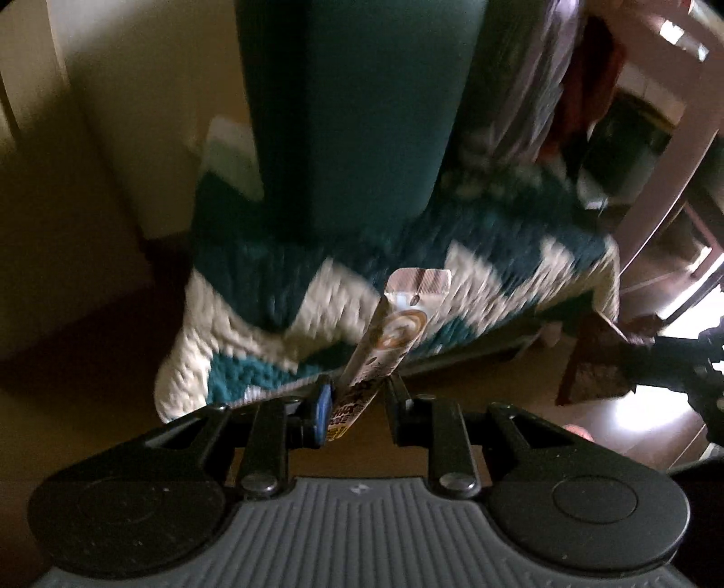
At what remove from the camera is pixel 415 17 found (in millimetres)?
175

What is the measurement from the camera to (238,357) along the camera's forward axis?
0.345 meters

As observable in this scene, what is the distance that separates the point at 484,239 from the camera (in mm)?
373

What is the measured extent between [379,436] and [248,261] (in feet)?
1.423

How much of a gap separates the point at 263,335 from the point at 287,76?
0.236 meters

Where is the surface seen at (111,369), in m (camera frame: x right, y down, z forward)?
(-0.559, 0.152, 0.615)

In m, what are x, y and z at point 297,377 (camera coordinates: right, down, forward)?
(-0.077, 0.097, 0.433)

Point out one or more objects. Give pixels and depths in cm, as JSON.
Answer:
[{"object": "long pale coffee stick sachet", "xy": [394, 335], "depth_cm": 10.6}, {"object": "beige wall", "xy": [113, 113], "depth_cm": 45.6}]

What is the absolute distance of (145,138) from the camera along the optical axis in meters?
0.533

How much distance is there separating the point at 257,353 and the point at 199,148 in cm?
45.3

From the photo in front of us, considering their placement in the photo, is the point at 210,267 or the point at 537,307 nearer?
the point at 210,267

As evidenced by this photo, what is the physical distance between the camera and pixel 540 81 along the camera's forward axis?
0.317 meters

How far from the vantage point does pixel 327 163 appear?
27.4 cm

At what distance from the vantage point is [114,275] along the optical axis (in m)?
0.659

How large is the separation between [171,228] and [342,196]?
2.056 ft

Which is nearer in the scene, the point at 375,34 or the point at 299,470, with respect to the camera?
the point at 375,34

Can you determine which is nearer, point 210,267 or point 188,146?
point 210,267

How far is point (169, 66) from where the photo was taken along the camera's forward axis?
43.6cm
